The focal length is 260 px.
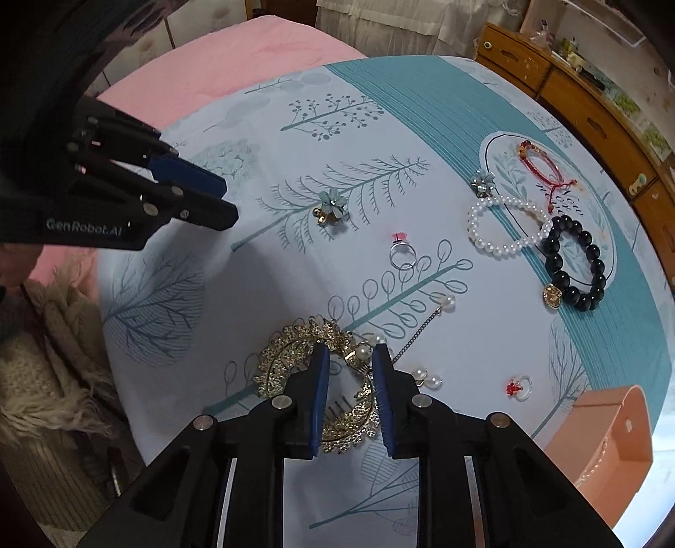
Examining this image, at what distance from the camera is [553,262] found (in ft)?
0.50

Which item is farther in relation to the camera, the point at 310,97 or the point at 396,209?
the point at 310,97

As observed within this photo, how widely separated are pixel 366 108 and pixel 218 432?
28.1 centimetres

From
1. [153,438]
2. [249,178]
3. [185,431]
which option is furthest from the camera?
[249,178]

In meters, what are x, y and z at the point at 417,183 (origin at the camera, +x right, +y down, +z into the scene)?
(0.052, -0.081, 0.180)

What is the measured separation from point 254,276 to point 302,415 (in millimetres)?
101

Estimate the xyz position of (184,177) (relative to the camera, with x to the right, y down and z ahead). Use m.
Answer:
(-0.101, -0.069, 0.124)

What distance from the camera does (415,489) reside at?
0.363ft

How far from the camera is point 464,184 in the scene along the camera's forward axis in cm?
18.3

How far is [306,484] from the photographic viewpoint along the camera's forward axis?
111mm

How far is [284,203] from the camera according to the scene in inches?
6.68

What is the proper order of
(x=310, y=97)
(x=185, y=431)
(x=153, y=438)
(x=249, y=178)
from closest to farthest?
1. (x=185, y=431)
2. (x=153, y=438)
3. (x=249, y=178)
4. (x=310, y=97)

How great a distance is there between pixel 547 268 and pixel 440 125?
0.563ft

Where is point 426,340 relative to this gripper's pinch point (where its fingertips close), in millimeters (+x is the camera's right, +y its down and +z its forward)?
(43, -8, 12)

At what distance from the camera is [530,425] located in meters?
0.12

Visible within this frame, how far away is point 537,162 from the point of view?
0.21 metres

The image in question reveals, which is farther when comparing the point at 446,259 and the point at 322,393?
the point at 446,259

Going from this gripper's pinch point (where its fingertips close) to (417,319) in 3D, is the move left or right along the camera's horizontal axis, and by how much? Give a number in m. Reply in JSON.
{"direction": "right", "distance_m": 0.038}

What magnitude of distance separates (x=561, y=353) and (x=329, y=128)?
26.8 cm

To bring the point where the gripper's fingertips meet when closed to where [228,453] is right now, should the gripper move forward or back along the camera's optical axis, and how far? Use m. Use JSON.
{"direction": "back", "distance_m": 0.068}

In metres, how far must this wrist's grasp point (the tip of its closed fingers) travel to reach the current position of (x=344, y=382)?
0.01

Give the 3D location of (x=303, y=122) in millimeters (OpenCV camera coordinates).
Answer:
(-42, -158, 205)

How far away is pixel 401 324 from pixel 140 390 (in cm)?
17.8

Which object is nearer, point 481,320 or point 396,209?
point 481,320

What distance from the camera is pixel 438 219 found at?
0.555 feet

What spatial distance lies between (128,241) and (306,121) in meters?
0.20

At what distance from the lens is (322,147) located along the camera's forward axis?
0.19m
